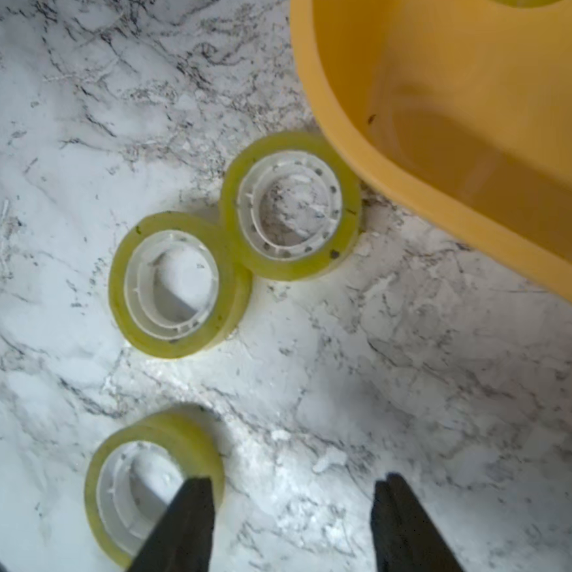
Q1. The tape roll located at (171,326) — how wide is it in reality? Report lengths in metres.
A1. 0.048 metres

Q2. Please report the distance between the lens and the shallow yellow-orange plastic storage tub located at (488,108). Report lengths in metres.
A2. 0.153 metres

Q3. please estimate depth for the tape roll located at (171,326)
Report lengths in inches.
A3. 6.2 inches

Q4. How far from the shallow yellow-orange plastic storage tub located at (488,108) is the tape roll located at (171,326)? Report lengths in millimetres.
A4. 132 millimetres

